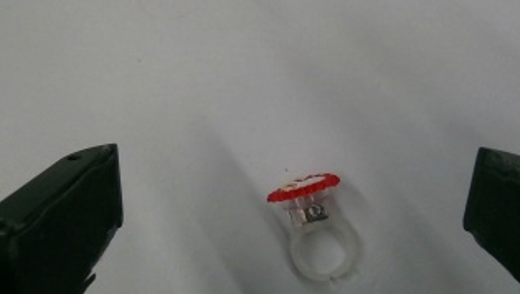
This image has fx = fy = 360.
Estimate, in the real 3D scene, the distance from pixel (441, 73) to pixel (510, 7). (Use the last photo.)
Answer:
40 millimetres
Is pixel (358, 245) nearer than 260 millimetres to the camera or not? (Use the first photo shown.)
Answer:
yes
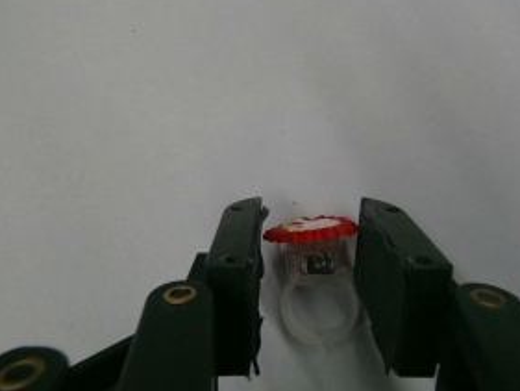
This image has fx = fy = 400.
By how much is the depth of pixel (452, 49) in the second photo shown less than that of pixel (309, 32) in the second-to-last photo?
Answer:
25 millimetres
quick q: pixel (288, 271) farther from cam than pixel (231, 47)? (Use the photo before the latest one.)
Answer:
no
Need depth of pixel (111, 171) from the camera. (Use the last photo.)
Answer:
129 millimetres
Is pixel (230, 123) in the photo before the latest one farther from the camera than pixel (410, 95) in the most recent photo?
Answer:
yes
